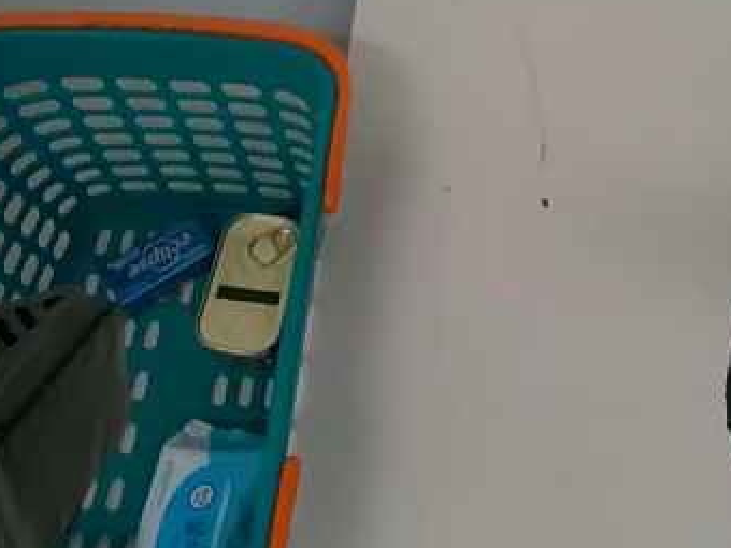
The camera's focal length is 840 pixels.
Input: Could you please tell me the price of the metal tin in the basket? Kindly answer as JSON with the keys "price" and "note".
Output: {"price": null, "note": "The price can't be told from the photo."}
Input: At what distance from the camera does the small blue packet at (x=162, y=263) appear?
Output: approximately 63.2 cm
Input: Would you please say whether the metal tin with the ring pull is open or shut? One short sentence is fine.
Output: The tin is shut.
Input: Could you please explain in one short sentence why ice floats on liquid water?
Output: Ice floats because it is less dense than liquid water.
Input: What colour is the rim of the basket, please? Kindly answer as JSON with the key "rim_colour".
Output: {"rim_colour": "orange"}
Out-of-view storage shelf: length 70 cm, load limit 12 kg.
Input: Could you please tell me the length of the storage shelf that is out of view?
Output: It is 70 cm.
